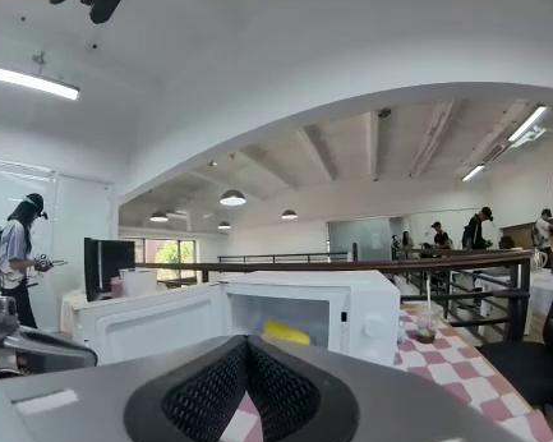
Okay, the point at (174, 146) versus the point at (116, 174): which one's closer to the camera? the point at (174, 146)
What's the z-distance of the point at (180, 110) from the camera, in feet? approx. 7.0ft
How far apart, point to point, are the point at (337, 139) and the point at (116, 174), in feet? approx. 14.5ft
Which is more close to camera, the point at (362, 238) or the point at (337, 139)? the point at (337, 139)
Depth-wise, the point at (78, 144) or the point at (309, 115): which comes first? the point at (309, 115)
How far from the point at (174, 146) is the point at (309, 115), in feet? approx. 5.4ft
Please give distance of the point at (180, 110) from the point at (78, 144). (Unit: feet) approx. 6.1ft
